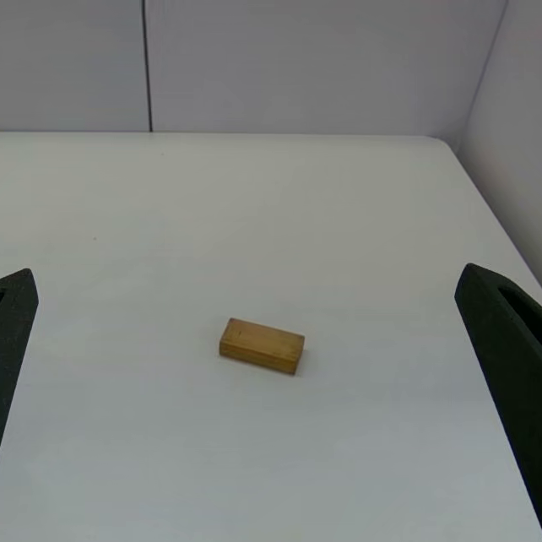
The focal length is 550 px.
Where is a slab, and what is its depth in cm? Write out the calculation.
Position in the image: (262, 346)
Opposite edges: (222, 335), (301, 356)
Size in pixels = √((301 − 222)² + (356 − 335)²) = 82 px
True size ≈ 5.6 cm
Depth = focal length × true size / size in pixels = 550 × 5.6 / 82 = 37.6 cm
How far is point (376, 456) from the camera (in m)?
0.325
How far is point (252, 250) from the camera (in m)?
0.485
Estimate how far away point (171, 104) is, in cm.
63.8
